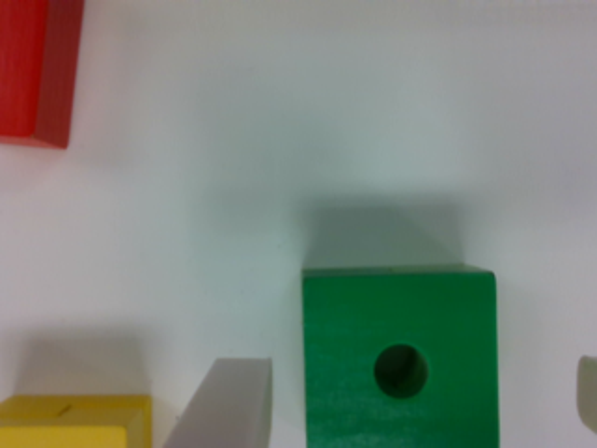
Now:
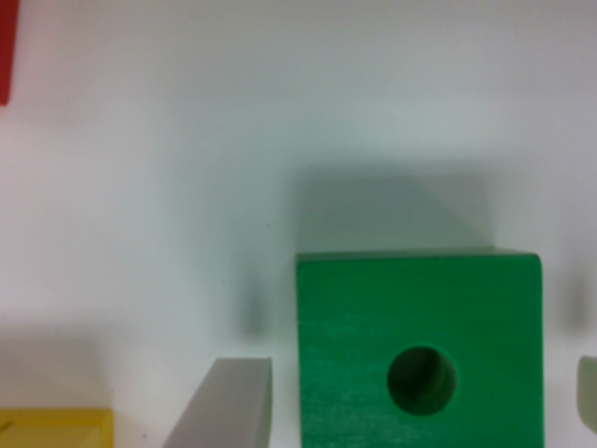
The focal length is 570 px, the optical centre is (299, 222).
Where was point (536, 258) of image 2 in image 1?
[492, 275]
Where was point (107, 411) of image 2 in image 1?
[147, 397]
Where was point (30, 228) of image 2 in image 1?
[85, 247]
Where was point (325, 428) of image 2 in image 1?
[325, 408]
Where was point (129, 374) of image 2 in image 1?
[165, 367]
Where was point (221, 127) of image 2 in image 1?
[240, 166]
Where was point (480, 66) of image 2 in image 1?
[452, 116]
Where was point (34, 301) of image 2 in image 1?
[88, 307]
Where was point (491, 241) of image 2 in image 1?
[461, 259]
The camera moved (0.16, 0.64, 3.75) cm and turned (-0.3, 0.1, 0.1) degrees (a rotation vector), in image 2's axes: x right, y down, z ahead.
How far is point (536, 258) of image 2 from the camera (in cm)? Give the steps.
Match in image 1: (492, 275)
Lens distortion: small
Corrected for the turn = (492, 275) rotated by (0.3, -0.1, -0.1) degrees = (491, 272)
Shift in x = 491 - 536 = -45 px
Pixels from centre = 491 - 299 = 192 px
Depth = (focal length * move right - pixels from centre * move ahead) / shift = (570 * 0.16 - 192 * 3.75) / (-45) = (91.2 - 720) / (-45) = -628.8 / (-45) = 14.0 cm
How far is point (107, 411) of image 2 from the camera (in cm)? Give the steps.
Match in image 1: (147, 397)
Lens distortion: small
Corrected for the turn = (147, 397) rotated by (0.3, -0.1, -0.1) degrees = (146, 394)
Shift in x = 146 - 107 = 39 px
Pixels from centre = 146 - 299 = -153 px
Depth = (focal length * move right - pixels from centre * move ahead) / shift = (570 * 0.16 - (-153) * 3.75) / 39 = (91.2 - (-573.75)) / 39 = 664.95 / 39 = 17.1 cm
